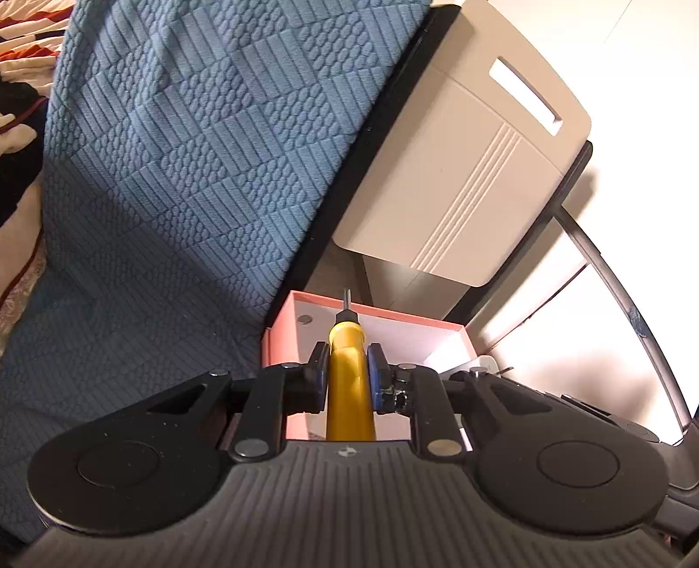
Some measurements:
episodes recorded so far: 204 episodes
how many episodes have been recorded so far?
204 episodes
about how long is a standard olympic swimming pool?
an olympic swimming pool is 50 metres long.
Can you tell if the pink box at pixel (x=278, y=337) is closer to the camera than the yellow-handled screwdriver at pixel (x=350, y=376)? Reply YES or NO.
NO.
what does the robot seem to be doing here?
it seems to be moving a tool with a yellow handle over or near an open box.
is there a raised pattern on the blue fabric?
yes, the blue fabric has a raised quilted pattern.
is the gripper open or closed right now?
it's closed around an object.
